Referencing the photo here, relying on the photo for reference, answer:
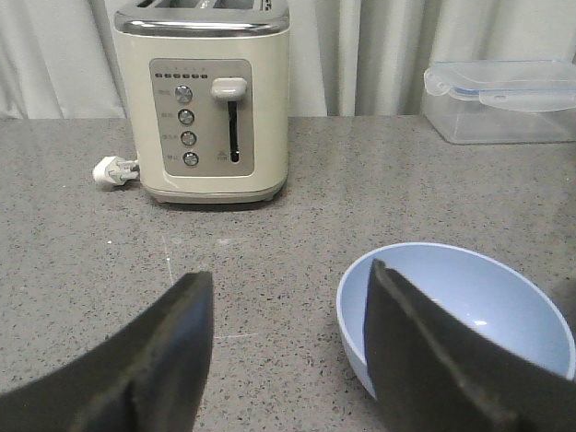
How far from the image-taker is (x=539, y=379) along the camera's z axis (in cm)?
6.9

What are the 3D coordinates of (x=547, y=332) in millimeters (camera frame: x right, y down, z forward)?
(154, 69, 274)

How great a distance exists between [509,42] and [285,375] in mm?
590

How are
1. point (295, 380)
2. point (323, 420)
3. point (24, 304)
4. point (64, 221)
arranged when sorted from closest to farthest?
point (323, 420)
point (295, 380)
point (24, 304)
point (64, 221)

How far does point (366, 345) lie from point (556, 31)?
68.3 cm

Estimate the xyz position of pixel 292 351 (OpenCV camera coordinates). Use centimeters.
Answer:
(0.3, 9.3, 31.8)

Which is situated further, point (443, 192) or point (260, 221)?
point (443, 192)

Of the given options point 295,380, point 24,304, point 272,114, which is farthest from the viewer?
point 272,114

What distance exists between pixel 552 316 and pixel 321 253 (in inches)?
7.21

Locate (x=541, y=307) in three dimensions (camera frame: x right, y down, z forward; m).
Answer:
(0.156, 0.056, 0.283)

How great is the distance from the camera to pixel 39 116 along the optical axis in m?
0.648

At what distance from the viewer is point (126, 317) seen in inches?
13.42

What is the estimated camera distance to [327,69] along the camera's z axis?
25.26 inches

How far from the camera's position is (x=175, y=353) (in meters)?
0.086

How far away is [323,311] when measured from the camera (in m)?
0.347

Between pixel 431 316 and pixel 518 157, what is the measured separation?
546 mm

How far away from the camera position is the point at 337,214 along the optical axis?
0.454 metres

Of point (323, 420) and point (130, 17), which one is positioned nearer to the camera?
point (323, 420)

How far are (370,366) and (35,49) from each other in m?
0.657

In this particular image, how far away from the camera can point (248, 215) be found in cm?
45.1

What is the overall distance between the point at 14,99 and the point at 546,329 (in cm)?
69.3

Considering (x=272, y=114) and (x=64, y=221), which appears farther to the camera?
(x=64, y=221)

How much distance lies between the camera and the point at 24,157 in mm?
550
